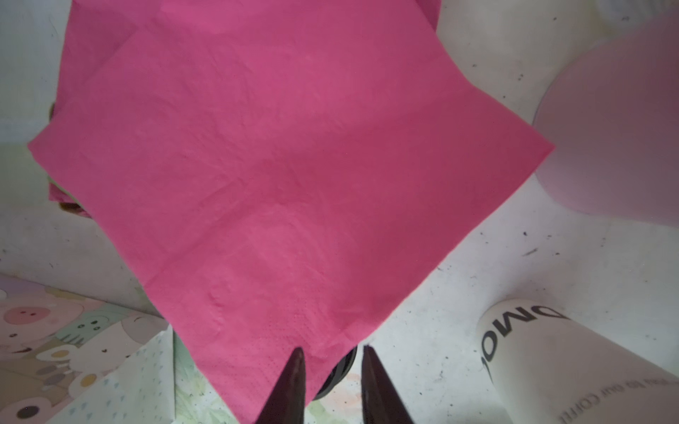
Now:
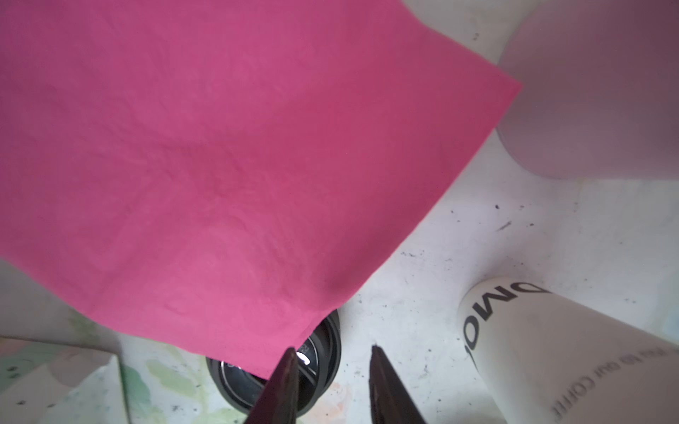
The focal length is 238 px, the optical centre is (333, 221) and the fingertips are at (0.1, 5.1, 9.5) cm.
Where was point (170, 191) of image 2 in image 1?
[240, 195]
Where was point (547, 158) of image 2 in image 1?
[578, 196]
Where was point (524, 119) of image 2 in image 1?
[560, 159]
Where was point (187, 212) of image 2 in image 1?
[251, 213]
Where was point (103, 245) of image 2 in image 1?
[174, 231]
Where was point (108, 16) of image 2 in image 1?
[211, 49]
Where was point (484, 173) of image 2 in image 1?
[515, 202]
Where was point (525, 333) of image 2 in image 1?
[541, 352]
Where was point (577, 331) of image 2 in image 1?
[590, 356]
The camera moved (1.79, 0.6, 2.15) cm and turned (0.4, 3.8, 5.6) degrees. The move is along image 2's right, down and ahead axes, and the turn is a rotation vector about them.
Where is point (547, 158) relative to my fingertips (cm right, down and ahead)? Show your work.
In image 1: (578, 196)
Lens distortion: small, but non-square pixels can throw off triangulation
Depth by eye ≈ 13.5 cm
Right of the camera ≈ 12.2 cm
Down from the camera ≈ -3.4 cm
From the fingertips = (right, down, depth) − fingertips = (12.2, -3.4, 13.5) − (0.1, 5.1, 9.5) = (12.1, -8.5, 4.0) cm
Between the fingers? no
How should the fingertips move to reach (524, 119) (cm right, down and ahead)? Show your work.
In image 1: (560, 159)
Lens distortion: small, but non-square pixels can throw off triangulation
Depth by eye ≈ 13.0 cm
Right of the camera ≈ 10.5 cm
Down from the camera ≈ -5.2 cm
From the fingertips = (right, down, depth) − fingertips = (10.5, -5.2, 13.0) − (0.1, 5.1, 9.5) = (10.4, -10.3, 3.5) cm
Between the fingers? no
